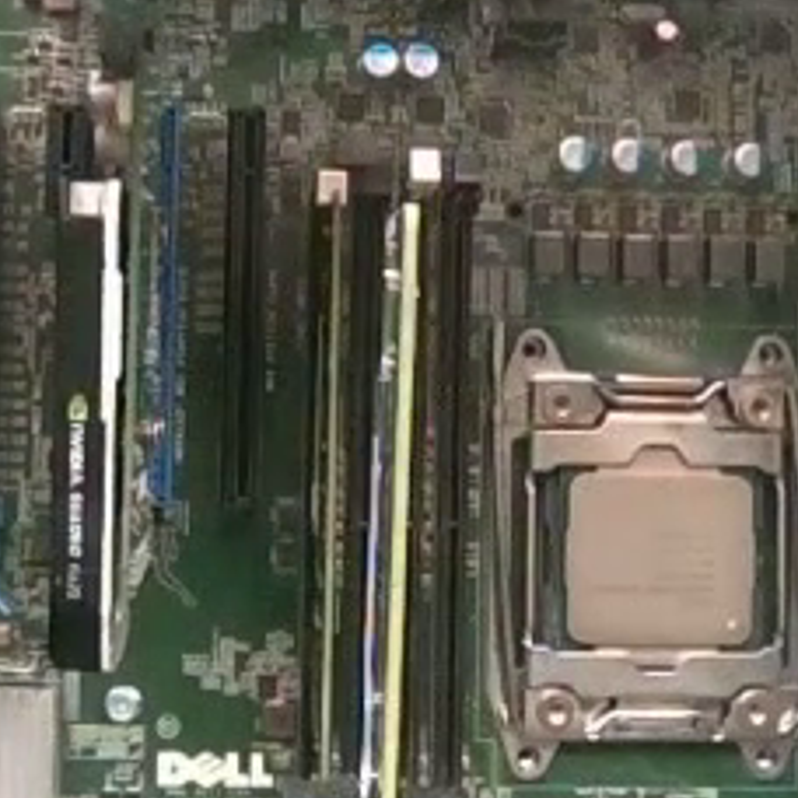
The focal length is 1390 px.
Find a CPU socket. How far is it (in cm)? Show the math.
Pixel: (656, 614)
Opposite edges: (656, 379), (656, 740)
Size in the image = 740 − 379 = 361 px
Actual size ≈ 8.2 cm
Depth = focal length × actual size / size in the image = 1390 × 8.2 / 361 = 31.6 cm
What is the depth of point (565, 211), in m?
0.325
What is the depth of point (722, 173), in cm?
32.6
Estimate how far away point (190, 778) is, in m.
0.316
